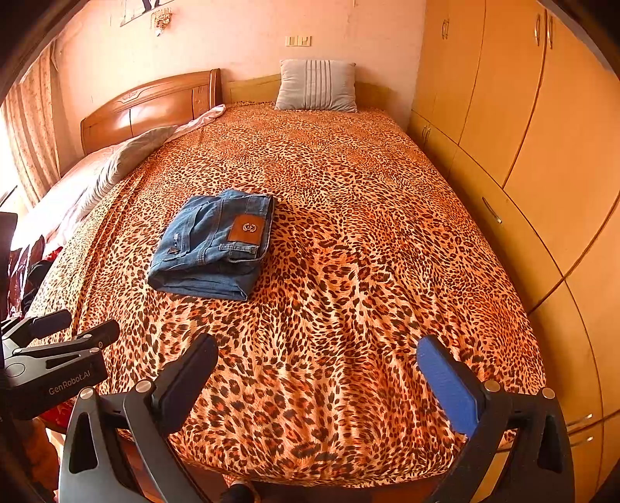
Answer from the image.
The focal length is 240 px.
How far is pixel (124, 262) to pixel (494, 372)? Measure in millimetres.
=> ~761 mm
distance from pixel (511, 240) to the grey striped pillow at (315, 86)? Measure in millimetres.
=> ~1418 mm
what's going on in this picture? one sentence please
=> a folded pair of blue jeans lies on a bed with a leopard print cover and a striped pillow at the far end, with black gripper parts in the foreground.
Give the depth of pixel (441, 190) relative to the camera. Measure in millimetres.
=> ~659 mm
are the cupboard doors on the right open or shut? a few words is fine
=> they're shut
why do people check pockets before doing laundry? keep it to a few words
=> to avoid washing forgotten items
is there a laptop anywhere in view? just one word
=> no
